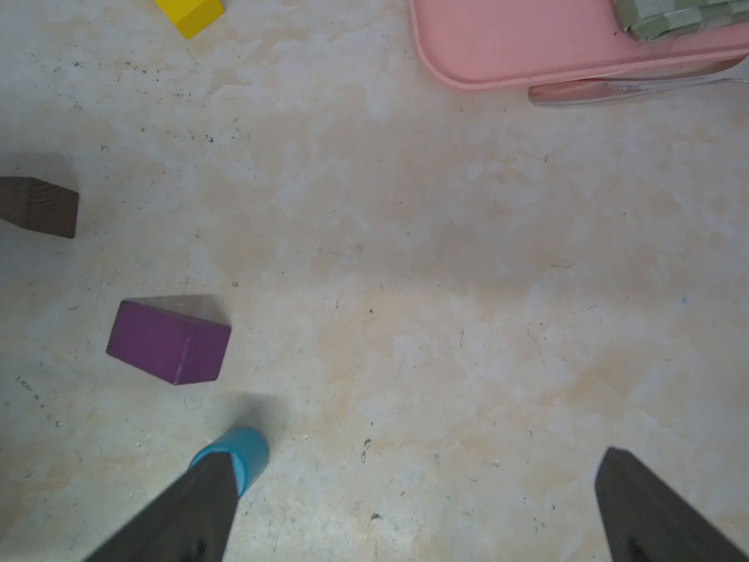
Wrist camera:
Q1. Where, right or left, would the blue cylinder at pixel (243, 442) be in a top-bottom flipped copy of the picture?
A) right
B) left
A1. B)

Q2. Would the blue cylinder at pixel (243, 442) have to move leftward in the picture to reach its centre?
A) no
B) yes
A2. A)

